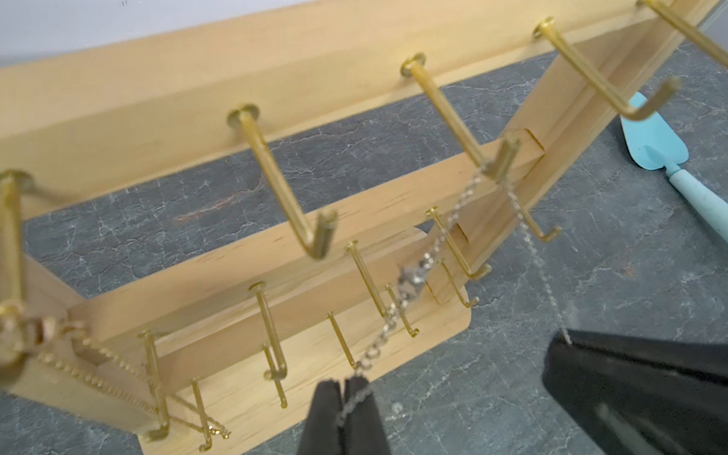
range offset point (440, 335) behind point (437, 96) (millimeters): 235
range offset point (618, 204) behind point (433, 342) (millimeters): 104
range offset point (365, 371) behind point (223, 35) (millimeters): 237
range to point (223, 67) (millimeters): 73
